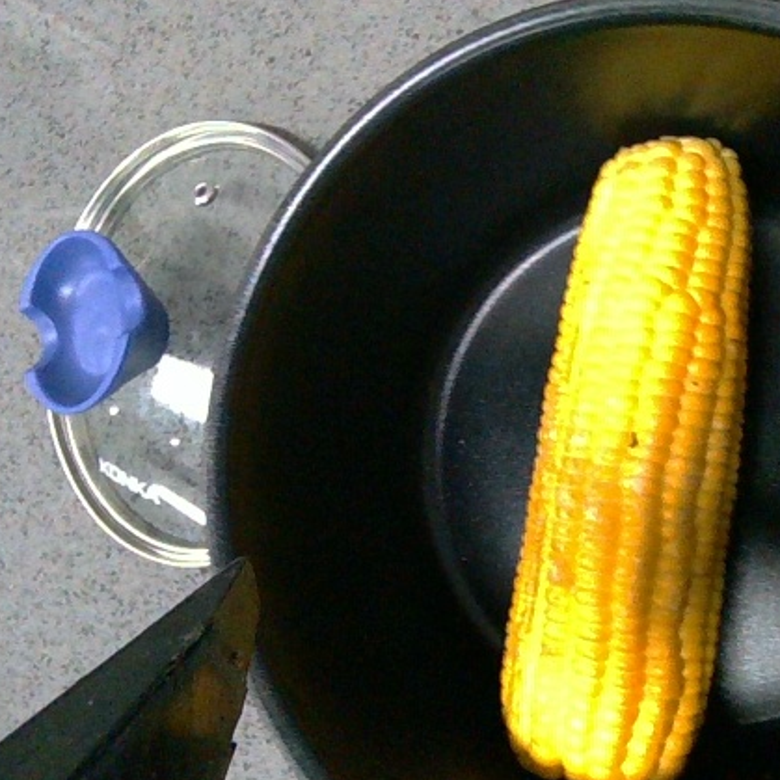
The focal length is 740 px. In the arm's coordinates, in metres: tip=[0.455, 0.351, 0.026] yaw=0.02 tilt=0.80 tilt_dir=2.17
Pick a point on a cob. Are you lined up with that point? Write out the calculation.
Cob: at (633, 458)
Spot straight below the gripper: (681, 550)
Offset right in the image ~ -0.009 m
Offset up in the image ~ 0.020 m
Image right, in the arm's axes = (cos(yaw), sin(yaw)) = (cos(0.02), sin(0.02)) = (1.000, 0.020)
Image up, in the arm's axes = (-sin(yaw), cos(yaw)) = (-0.020, 1.000)
Move = offset right * image right + offset up * image up = -0.009 * (1.000, 0.020) + 0.020 * (-0.020, 1.000) = (-0.009, 0.020) m
Target = tip + move = (0.455, 0.351) + (-0.009, 0.020) = (0.446, 0.371) m
Distance to move = sqrt((-0.009)**2 + 0.020**2) = 0.022 m
Lined up (within 0.02 m)? 0.022 >= 0.02, so no
